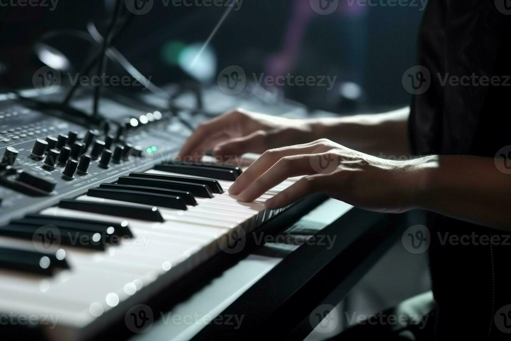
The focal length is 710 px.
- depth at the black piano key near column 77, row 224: 51.1 centimeters
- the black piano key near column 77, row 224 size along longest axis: 8.7 centimeters
